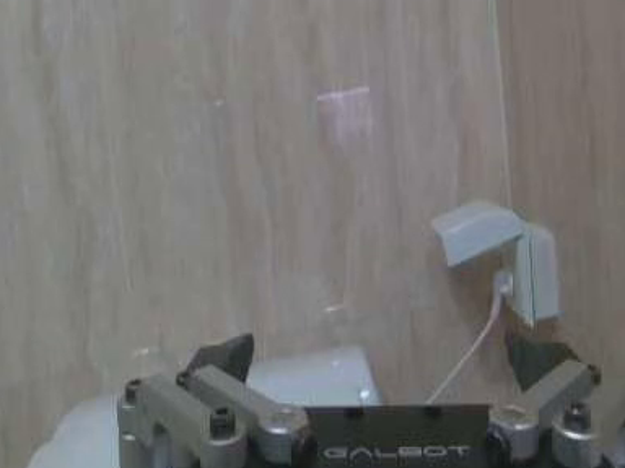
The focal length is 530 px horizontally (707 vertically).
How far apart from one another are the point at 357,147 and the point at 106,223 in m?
0.399

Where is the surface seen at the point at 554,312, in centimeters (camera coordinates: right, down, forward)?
(33.4, 8.1, 70.6)

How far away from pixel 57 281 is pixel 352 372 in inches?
18.65

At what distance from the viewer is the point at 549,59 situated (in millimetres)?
645

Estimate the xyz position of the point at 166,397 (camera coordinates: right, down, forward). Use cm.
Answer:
(-3.8, 3.2, 14.5)

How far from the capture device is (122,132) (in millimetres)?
837

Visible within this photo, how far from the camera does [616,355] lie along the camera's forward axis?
0.570m

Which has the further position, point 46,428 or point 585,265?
point 46,428

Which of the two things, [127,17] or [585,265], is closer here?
[585,265]

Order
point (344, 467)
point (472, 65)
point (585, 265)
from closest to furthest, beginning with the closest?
point (344, 467) < point (585, 265) < point (472, 65)

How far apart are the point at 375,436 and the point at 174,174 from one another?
0.757 meters

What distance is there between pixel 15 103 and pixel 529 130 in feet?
2.541

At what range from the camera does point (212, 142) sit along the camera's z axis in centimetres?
83.9

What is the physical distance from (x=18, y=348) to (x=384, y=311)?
56.3 cm

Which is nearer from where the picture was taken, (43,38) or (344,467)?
(344,467)

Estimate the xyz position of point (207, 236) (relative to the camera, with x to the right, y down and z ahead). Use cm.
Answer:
(-16.4, 0.0, 85.1)

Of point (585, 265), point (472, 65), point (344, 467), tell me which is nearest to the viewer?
point (344, 467)

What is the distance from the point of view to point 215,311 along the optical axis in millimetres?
862

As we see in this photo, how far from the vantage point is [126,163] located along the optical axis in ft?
2.757

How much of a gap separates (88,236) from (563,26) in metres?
0.718

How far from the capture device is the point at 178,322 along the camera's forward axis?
2.824 feet

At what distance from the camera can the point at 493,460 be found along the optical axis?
0.119 m

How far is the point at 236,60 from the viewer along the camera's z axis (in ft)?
2.718
